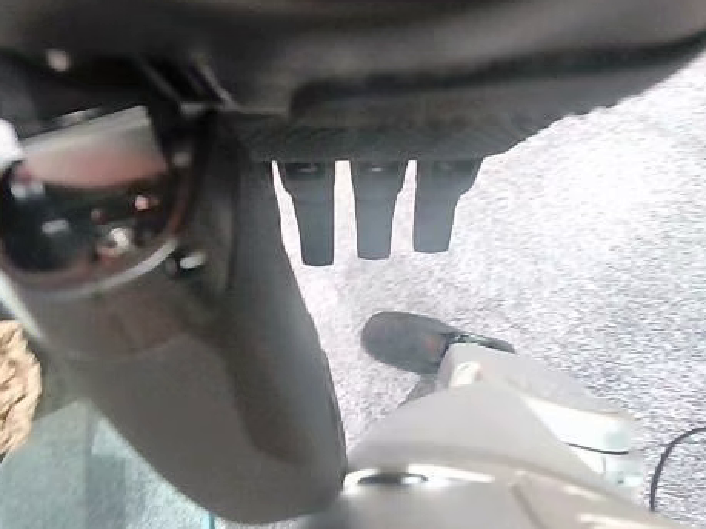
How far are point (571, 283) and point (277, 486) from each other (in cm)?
54.2

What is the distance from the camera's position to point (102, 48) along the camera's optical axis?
0.05 m

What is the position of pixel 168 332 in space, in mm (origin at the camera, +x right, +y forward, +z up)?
(-25, 61, -9)

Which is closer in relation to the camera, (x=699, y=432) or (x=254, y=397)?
(x=254, y=397)

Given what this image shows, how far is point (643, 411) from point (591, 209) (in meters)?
0.24

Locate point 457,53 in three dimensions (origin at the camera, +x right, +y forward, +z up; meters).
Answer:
(0.012, 0.054, 0.023)

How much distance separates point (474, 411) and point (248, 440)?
0.491 ft

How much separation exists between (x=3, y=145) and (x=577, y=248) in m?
0.83

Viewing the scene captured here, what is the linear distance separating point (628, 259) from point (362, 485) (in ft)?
1.70

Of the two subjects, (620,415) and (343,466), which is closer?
(343,466)

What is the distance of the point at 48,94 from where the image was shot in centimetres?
5.4

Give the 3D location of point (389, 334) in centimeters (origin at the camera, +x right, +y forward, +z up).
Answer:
(4.6, 57.1, -8.7)

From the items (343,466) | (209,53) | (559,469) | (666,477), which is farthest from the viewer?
(666,477)

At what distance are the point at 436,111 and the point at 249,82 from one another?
2.4cm

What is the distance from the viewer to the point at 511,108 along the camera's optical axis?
6.3 centimetres

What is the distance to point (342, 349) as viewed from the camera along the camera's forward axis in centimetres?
57.5

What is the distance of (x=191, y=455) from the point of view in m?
0.08

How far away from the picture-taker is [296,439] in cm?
8.4

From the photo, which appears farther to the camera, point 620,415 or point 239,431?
point 620,415

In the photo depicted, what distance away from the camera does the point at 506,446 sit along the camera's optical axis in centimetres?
17.7

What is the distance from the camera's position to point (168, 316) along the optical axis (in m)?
0.06

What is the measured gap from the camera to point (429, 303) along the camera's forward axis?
0.57m

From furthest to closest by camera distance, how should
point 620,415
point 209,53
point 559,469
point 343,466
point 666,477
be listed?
point 666,477, point 620,415, point 559,469, point 343,466, point 209,53
